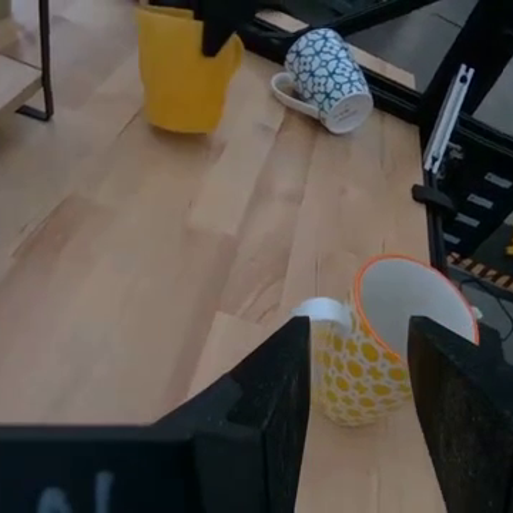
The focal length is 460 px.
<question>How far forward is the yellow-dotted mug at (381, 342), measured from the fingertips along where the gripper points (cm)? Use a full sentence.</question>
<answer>Along the gripper's pointing direction, the yellow-dotted mug at (381, 342) lies ahead of the fingertips by 12.7 centimetres.</answer>
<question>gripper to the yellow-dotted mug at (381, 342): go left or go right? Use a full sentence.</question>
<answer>The yellow-dotted mug at (381, 342) lies to the gripper's right.</answer>
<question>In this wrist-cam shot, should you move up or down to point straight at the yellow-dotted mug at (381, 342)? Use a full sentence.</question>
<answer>In the camera picture, the jaws need to travel toward the yellow-dotted mug at (381, 342) by going down.</answer>
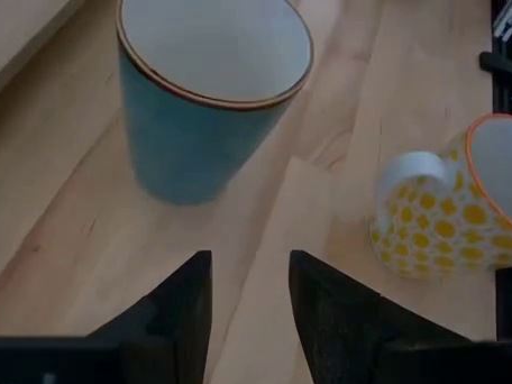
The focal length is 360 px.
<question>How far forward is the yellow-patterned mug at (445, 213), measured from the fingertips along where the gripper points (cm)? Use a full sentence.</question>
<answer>Along the gripper's pointing direction, the yellow-patterned mug at (445, 213) lies ahead of the fingertips by 9.8 centimetres.</answer>
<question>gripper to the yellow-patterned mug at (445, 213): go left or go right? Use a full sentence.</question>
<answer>The yellow-patterned mug at (445, 213) lies to the gripper's right.</answer>
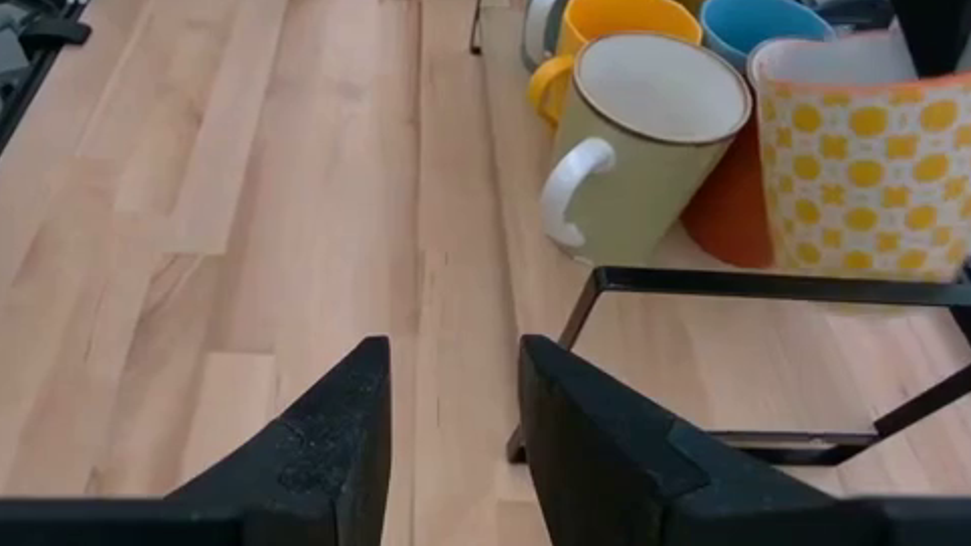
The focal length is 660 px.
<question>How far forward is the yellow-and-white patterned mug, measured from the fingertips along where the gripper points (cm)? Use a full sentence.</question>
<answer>Along the gripper's pointing direction, the yellow-and-white patterned mug lies ahead of the fingertips by 16.7 centimetres.</answer>
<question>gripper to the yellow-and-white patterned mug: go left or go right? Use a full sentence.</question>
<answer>The yellow-and-white patterned mug lies to the gripper's right.</answer>
